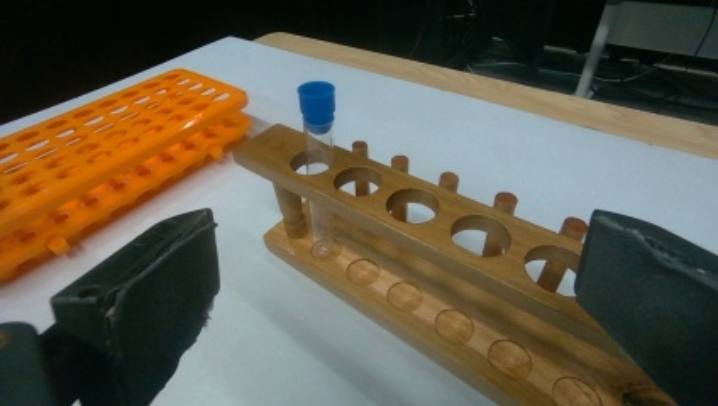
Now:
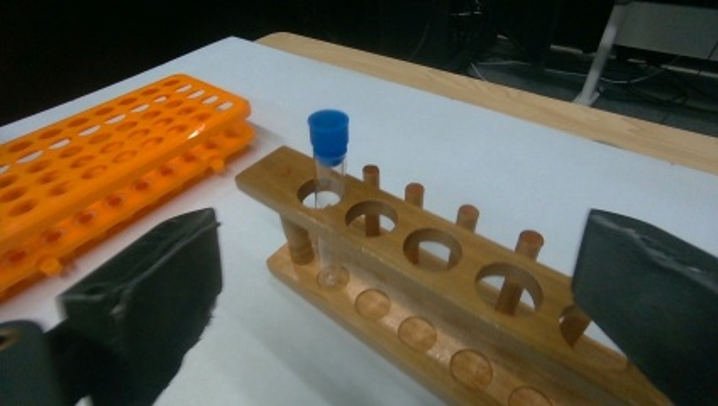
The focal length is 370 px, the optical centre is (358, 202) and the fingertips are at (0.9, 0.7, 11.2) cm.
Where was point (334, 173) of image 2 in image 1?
[324, 145]
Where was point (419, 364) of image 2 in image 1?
[406, 323]
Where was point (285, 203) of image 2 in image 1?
[278, 172]
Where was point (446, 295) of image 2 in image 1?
[423, 242]
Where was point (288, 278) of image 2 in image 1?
[284, 251]
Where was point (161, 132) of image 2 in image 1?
[162, 121]
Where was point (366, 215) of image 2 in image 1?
[355, 184]
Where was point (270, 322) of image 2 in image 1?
[267, 292]
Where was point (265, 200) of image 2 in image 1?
[260, 170]
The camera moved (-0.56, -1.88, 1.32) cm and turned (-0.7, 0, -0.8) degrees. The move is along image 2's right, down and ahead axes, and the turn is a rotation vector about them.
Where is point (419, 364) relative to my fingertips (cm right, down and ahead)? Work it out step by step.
In image 1: (406, 323)
Lens distortion: small
With the camera's turn undone = (406, 323) rotated by (0.7, 0, 0.8) degrees = (404, 319)
Parallax in y = 319 - 364 = -45 px
Pixels from centre = 319 - 202 = 117 px
Depth = (focal length · move down - pixels from centre · move ahead) / parallax = (370 · (-1.88) - 117 · 1.32) / (-45) = (-695.6 - 154.44) / (-45) = -850.04 / (-45) = 18.9 cm
Right of the camera = (x - centre x) · depth / focal length = (419 - 358) · 18.9 / 370 = 3.1 cm
Down from the camera = (y - centre y) · depth / focal length = (364 - 202) · 18.9 / 370 = 8.3 cm
Offset = (right, down, depth) - fingertips = (3.1, 8.3, 18.9) - (0.9, 0.7, 11.2) = (2.2, 7.6, 7.7) cm
Would the fingertips close on that exact spot? no
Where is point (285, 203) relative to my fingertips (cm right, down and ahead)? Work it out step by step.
In image 1: (278, 172)
Lens distortion: small
With the camera's turn undone = (278, 172) rotated by (0.7, 0, 0.8) degrees = (278, 166)
Parallax in y = 166 - 203 = -37 px
Pixels from centre = 166 - 202 = -36 px
Depth = (focal length · move down - pixels from centre · move ahead) / parallax = (370 · (-1.88) - (-36) · 1.32) / (-37) = (-695.6 - (-47.52)) / (-37) = -648.08 / (-37) = 17.5 cm
Right of the camera = (x - centre x) · depth / focal length = (285 - 358) · 17.5 / 370 = -3.5 cm
Down from the camera = (y - centre y) · depth / focal length = (203 - 202) · 17.5 / 370 = 0.0 cm
Offset = (right, down, depth) - fingertips = (-3.5, 0.0, 17.5) - (0.9, 0.7, 11.2) = (-4.4, -0.7, 6.3) cm
Would the fingertips close on that exact spot? no
